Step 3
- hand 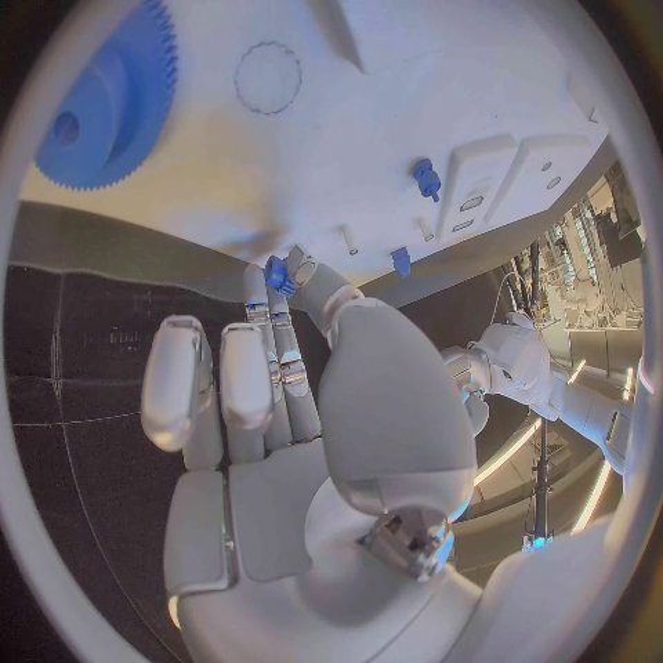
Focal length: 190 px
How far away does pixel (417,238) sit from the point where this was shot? It's about 189mm away.
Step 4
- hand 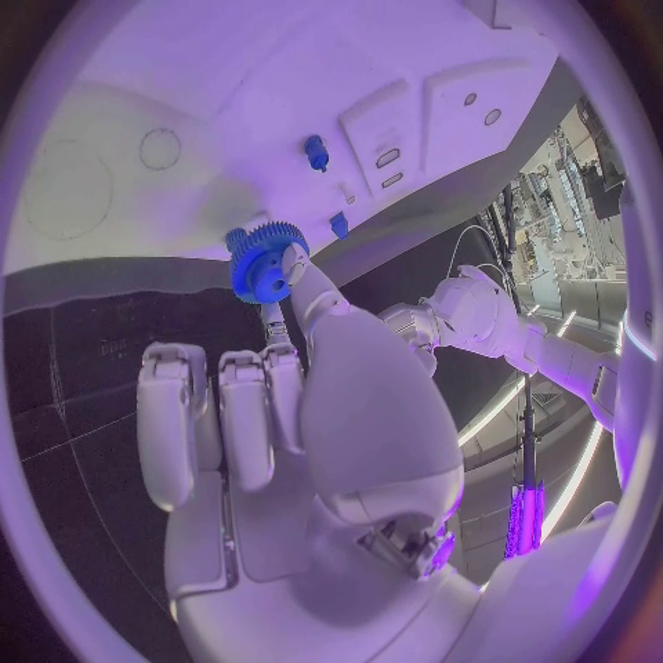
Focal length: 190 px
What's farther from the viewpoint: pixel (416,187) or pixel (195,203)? The farther one is pixel (416,187).
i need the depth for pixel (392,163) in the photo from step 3 90mm from the camera.
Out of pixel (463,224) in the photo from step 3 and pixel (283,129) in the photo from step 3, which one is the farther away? That would be pixel (463,224) in the photo from step 3.
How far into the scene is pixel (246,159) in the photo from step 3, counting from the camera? 67mm from the camera.
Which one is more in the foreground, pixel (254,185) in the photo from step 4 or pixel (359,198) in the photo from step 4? Pixel (254,185) in the photo from step 4 is in front.
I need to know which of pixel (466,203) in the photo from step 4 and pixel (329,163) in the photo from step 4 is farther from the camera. The more distant is pixel (466,203) in the photo from step 4.
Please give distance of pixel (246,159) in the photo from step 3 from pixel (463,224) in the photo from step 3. ~208mm
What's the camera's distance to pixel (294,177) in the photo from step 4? Close to 133mm.
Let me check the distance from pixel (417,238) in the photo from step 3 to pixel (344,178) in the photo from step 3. About 134mm apart.
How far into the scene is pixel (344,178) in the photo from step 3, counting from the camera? Roughly 96mm from the viewpoint.
